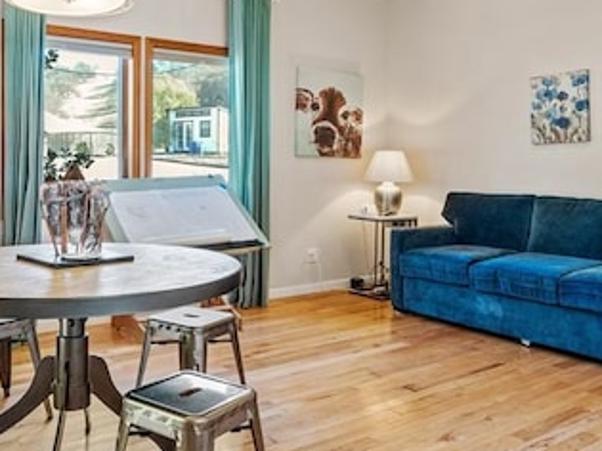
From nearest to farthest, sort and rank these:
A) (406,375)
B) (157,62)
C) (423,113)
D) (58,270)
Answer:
(58,270) → (406,375) → (157,62) → (423,113)

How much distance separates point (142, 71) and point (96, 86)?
35 centimetres

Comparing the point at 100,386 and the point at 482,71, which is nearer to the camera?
the point at 100,386

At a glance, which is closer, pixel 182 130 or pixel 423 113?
pixel 182 130

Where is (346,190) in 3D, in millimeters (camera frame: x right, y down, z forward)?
(382, -328, 5887)

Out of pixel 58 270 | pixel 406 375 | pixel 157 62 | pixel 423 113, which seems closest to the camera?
pixel 58 270

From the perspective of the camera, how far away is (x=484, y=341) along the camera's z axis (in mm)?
4326

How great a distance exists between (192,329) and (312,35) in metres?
3.58

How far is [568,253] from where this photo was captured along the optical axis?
4.54 metres

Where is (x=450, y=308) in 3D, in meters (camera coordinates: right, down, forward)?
(0.97, 0.54, 4.61)

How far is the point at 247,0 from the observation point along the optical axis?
16.0ft

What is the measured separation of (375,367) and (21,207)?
2306 mm

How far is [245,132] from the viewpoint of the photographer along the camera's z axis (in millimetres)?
4916

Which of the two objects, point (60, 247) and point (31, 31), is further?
point (31, 31)

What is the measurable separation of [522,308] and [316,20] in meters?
2.87

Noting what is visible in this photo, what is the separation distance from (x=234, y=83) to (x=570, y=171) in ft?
8.21

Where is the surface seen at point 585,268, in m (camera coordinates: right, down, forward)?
(1.61, 0.23, 4.07)

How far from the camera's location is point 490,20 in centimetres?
533

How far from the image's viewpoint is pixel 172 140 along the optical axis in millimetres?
4769

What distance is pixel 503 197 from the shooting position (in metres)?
5.01

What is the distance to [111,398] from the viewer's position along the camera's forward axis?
7.37ft

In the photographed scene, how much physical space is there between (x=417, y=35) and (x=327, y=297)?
96.2 inches

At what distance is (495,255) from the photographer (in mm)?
4588
